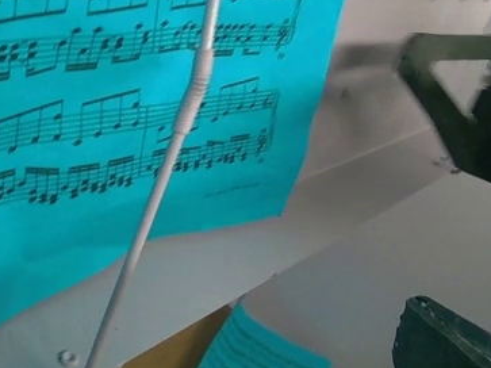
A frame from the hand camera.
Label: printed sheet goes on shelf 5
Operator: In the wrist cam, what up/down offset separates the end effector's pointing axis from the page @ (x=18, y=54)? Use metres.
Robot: Approximately 0.037 m up.
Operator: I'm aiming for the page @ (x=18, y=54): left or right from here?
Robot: Hmm, left.
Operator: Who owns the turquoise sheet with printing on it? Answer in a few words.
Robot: Can't tell from the photo
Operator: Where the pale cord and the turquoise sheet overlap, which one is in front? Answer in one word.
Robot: Cord
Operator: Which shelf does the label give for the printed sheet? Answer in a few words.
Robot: Shelf 5
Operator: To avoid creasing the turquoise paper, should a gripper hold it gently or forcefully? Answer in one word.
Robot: Gently
